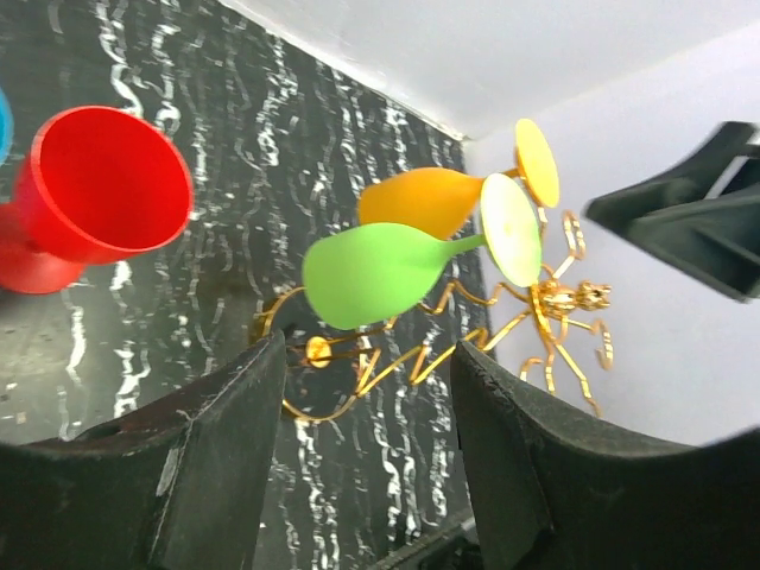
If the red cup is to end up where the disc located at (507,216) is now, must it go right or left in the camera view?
right
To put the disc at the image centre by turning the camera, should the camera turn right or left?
right
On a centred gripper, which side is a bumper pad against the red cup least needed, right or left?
right
